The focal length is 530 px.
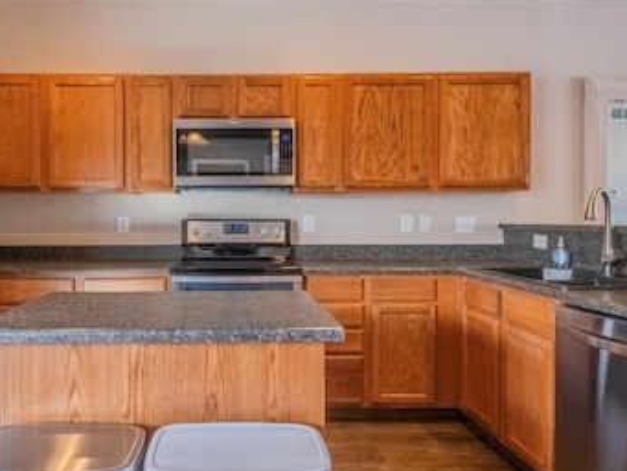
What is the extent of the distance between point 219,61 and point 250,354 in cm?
273

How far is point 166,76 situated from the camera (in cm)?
327

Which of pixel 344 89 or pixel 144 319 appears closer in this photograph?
pixel 144 319

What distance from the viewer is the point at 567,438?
233cm

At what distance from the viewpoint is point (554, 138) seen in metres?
3.94

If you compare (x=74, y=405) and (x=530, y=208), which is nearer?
(x=74, y=405)

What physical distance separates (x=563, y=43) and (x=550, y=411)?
269cm

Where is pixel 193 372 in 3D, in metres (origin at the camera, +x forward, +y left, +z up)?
(1.44, 0.33, -0.37)

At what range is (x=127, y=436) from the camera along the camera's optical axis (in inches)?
50.6

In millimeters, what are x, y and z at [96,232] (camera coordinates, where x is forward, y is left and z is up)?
(3587, 1539, 23)

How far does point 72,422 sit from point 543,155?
3579mm

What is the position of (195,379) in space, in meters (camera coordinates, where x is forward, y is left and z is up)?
(1.44, 0.33, -0.39)

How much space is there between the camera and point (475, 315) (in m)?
3.13

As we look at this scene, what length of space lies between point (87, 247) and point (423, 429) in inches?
97.4

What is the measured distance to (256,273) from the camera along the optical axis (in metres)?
3.18

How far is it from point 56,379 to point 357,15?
319 cm

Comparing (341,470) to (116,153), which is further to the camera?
(116,153)

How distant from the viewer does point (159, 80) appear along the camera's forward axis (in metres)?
3.27

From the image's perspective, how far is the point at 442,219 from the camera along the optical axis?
3.86 metres

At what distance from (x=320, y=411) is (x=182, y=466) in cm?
45

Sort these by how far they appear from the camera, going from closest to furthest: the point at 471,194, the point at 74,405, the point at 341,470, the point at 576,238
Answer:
the point at 74,405 < the point at 341,470 < the point at 576,238 < the point at 471,194

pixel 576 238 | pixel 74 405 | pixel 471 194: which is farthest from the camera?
pixel 471 194

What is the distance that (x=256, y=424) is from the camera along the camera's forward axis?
1.36 m
